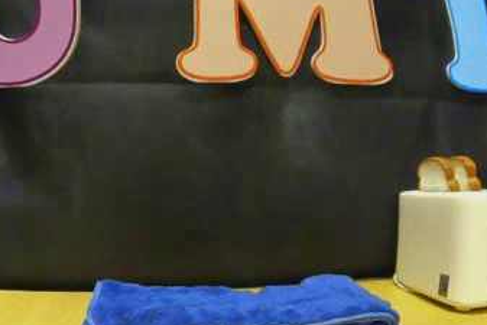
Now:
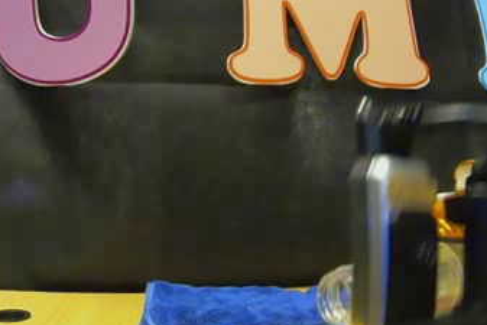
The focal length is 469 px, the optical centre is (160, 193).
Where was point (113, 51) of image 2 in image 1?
[61, 52]
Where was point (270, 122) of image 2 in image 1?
[222, 120]
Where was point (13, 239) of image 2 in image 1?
out of view
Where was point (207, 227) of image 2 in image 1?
[160, 226]
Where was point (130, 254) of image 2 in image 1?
[86, 253]
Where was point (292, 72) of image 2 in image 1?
[244, 70]
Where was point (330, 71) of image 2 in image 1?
[284, 68]
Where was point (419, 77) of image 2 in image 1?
[382, 72]
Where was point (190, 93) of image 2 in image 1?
[142, 92]
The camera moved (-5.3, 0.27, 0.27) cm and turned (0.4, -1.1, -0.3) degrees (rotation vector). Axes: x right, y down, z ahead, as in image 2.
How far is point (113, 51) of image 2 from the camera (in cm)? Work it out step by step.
In image 1: (61, 52)
Lens distortion: too large to triangulate
Depth ≈ 55.4 cm
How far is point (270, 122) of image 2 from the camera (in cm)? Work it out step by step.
In image 1: (222, 120)
Lens distortion: too large to triangulate
Depth ≈ 62.2 cm
